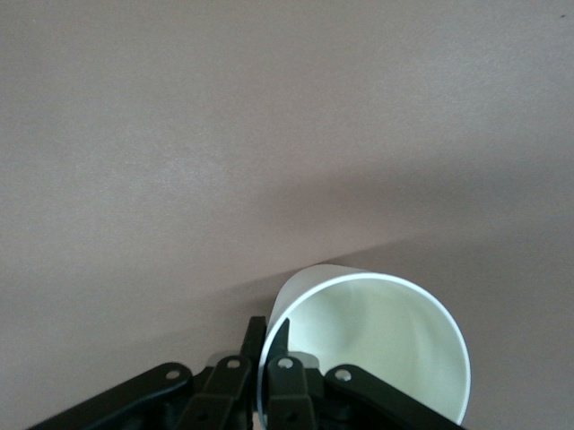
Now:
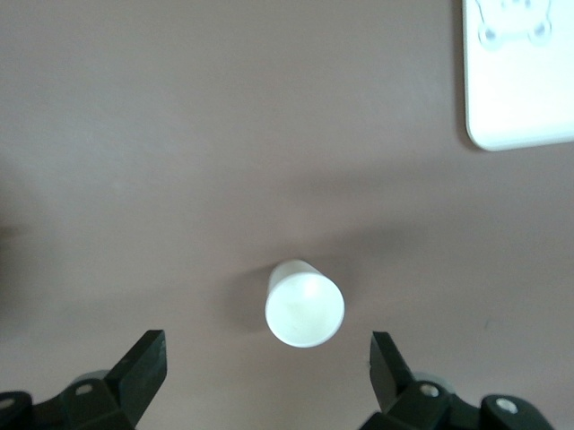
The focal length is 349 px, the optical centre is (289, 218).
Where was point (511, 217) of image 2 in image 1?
out of view
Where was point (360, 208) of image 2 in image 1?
[454, 152]
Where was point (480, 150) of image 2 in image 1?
out of view
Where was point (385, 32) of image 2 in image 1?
out of view
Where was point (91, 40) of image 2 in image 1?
out of view
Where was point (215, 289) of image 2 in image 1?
[174, 340]
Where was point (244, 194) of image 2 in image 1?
[210, 145]
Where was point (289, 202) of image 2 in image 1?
[302, 152]
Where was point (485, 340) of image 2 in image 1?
out of view
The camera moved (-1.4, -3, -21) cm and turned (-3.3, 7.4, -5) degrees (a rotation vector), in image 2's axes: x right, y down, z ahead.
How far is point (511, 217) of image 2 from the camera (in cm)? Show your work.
Same point in image 1: out of view, so can't triangulate
Depth ≈ 44.5 cm
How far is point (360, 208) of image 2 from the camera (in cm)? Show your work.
Same point in image 1: (454, 152)
Lens distortion: small
With the camera's turn undone = (454, 152) rotated by (3.3, -7.4, 5) degrees = (409, 147)
Parallax in y = 147 - 208 = -61 px
Pixels from centre = 147 - 218 = -71 px
Depth = (focal length · move down - pixels from centre · move ahead) / parallax = (349 · (-3) - (-71) · (-21)) / (-61) = (-1047 - 1491) / (-61) = -2538 / (-61) = 41.6 cm
